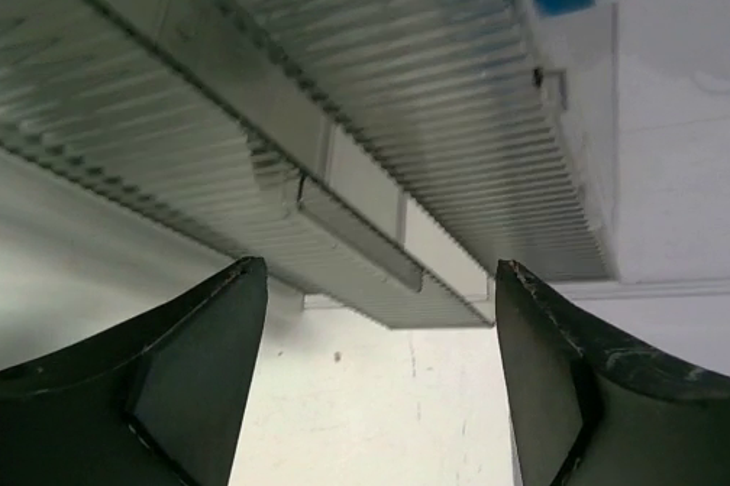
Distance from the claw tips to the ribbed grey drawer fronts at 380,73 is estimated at 0.056 metres.
